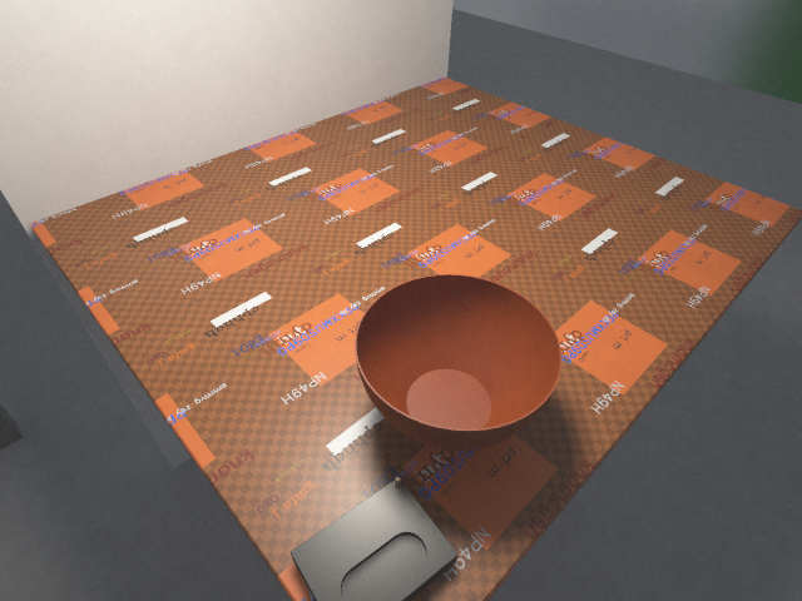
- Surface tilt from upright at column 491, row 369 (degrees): 42
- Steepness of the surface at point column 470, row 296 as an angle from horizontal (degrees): 78
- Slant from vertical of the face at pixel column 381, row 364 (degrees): 32
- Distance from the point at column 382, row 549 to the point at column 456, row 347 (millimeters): 278
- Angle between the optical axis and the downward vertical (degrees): 46
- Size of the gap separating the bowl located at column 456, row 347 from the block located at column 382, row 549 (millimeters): 42
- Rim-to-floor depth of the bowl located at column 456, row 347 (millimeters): 121
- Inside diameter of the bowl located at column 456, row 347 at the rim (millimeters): 229
